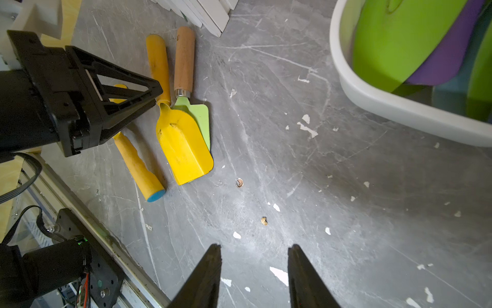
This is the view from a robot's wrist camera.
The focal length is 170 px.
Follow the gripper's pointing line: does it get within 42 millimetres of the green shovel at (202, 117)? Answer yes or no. No.
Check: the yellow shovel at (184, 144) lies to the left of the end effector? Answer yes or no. Yes.
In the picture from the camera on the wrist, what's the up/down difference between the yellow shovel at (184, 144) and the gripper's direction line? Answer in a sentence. In the end effector frame, the vertical misalignment between the approach axis and the yellow shovel at (184, 144) is 4 millimetres up.
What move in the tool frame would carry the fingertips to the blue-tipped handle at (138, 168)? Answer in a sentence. The fingertips will meet the blue-tipped handle at (138, 168) after a gripper-frame move of 157 millimetres to the left, 35 millimetres down and 143 millimetres forward.
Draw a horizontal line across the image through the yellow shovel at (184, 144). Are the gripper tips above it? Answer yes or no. No.
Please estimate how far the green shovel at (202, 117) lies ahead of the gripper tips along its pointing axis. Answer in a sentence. In the gripper's forward direction, the gap from the tips to the green shovel at (202, 117) measures 156 millimetres.
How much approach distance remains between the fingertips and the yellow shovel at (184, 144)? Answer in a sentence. The along-axis distance from the fingertips to the yellow shovel at (184, 144) works out to 134 millimetres.
